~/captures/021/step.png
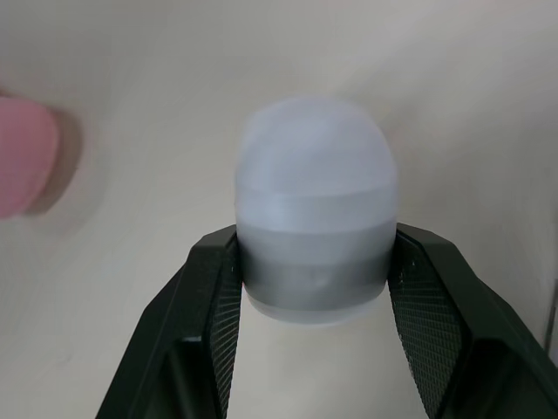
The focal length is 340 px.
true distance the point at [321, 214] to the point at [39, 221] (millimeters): 134
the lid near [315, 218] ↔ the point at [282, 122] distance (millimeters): 28
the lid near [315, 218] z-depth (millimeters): 75
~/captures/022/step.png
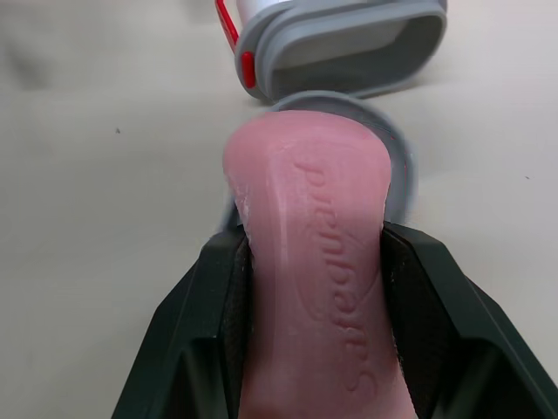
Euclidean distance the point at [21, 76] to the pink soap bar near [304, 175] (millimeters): 147
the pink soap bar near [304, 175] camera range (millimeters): 84
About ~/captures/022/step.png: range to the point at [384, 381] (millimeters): 74
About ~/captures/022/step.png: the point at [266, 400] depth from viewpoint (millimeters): 70
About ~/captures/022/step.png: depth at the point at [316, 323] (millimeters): 74
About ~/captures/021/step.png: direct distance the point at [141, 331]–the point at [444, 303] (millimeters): 56
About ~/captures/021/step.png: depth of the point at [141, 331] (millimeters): 62
